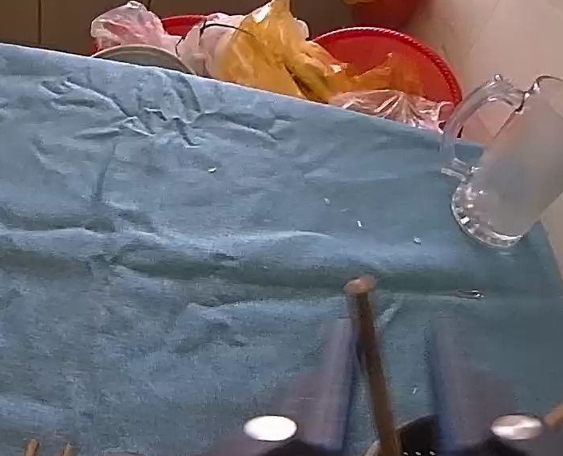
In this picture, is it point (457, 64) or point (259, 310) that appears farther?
point (457, 64)

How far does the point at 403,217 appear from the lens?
420mm

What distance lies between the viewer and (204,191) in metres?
0.380

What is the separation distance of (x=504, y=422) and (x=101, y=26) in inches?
32.42

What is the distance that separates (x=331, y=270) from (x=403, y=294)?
0.196 ft

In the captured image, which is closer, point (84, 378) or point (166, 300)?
point (84, 378)

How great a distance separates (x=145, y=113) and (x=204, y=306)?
0.613 ft

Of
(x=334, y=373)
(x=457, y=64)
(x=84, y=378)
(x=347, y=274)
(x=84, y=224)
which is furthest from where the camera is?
(x=457, y=64)

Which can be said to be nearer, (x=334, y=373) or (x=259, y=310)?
(x=334, y=373)

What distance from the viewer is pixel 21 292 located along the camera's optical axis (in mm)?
291

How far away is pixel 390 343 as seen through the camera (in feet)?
1.111

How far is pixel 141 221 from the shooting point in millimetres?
349

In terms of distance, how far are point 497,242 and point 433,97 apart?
1.447ft

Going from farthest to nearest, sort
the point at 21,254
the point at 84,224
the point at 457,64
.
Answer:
the point at 457,64
the point at 84,224
the point at 21,254

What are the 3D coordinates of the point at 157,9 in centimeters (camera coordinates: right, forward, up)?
(-39.2, 132.2, 62.6)

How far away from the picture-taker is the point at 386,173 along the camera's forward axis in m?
0.447

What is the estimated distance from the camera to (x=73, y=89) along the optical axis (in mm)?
406

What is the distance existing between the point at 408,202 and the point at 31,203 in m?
0.318

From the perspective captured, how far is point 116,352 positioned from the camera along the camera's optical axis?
288mm

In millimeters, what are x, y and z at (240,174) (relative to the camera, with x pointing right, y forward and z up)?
(-34, 400, 43)

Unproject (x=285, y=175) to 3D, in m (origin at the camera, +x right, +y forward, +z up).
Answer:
(0.003, 0.412, 0.044)

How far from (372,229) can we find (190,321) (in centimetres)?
17.1

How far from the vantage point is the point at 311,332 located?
0.331m
